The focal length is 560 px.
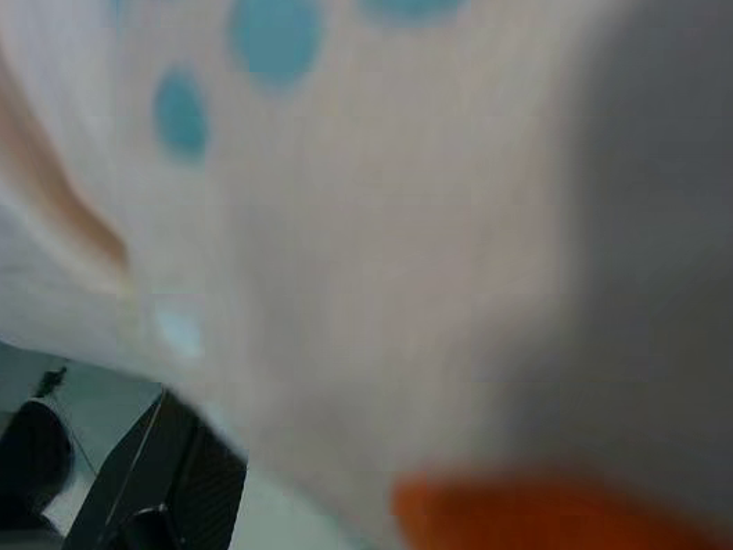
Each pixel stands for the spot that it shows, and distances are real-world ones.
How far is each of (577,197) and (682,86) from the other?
0.048 feet

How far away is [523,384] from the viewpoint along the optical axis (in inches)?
2.53

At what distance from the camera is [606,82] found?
57 millimetres

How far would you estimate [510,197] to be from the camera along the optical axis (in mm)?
63

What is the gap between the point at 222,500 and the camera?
8.6 cm

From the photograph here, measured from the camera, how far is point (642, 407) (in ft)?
0.20

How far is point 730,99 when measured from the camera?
53mm

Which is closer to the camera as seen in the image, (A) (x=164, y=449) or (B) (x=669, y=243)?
(B) (x=669, y=243)

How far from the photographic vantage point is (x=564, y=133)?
0.06 meters

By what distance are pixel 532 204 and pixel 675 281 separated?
17 millimetres

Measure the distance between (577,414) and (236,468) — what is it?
54mm

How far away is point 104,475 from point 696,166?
0.09 metres

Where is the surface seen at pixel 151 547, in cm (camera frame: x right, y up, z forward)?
(-2.8, -3.6, 7.4)

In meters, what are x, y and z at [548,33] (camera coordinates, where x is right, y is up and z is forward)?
(0.020, 0.026, 0.059)

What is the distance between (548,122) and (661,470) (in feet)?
0.14

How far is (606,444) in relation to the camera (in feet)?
0.21

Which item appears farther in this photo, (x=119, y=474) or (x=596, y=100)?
(x=119, y=474)

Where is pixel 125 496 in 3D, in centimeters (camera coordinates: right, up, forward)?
(-3.2, -2.9, 7.6)

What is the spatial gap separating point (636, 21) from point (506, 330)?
0.113ft

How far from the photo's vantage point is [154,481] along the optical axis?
77mm

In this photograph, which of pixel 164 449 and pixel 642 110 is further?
pixel 164 449
